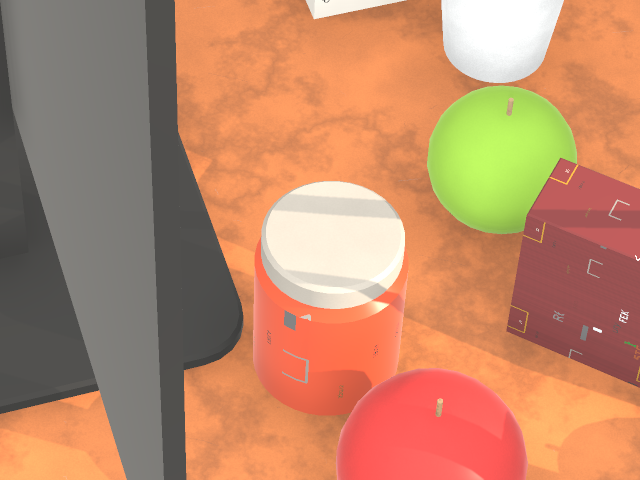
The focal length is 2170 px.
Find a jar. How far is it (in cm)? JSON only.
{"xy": [328, 296], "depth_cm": 93.3}
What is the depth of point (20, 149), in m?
1.089
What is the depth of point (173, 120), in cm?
60.4
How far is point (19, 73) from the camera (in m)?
0.917
